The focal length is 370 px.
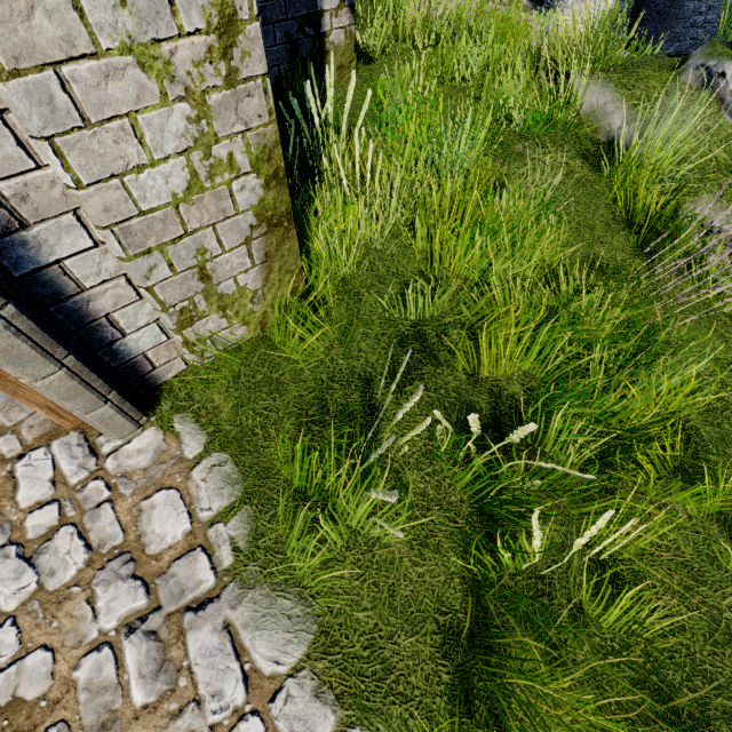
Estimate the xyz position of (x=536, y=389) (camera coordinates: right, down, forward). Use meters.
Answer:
(1.24, 0.17, 2.66)

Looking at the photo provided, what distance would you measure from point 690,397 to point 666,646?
155 centimetres

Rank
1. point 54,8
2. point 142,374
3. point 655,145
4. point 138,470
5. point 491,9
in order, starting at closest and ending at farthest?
point 54,8 < point 138,470 < point 142,374 < point 655,145 < point 491,9

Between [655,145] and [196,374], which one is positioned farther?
[655,145]

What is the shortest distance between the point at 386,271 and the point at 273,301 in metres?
1.06

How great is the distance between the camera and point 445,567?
78.8 inches

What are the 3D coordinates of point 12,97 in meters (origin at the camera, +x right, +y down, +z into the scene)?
(-1.16, -0.88, 1.20)

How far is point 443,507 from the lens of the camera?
2.16m

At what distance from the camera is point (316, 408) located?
8.08 ft

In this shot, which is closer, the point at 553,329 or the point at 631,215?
the point at 553,329

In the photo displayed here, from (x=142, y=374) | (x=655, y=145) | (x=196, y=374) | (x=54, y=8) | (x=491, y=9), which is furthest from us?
(x=491, y=9)

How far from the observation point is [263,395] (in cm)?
248

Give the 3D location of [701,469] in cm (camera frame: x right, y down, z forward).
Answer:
(217, 67, 236)

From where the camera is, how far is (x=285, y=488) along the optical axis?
2.18 meters

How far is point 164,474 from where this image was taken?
2.22 m

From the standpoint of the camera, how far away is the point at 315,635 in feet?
6.03

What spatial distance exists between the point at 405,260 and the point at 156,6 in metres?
2.28

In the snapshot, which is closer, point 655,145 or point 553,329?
point 553,329

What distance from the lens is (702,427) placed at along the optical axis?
8.25ft

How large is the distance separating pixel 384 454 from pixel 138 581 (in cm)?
149

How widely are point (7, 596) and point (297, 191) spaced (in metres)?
3.68

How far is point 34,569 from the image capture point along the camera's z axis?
195cm

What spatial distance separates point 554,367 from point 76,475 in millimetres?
3206
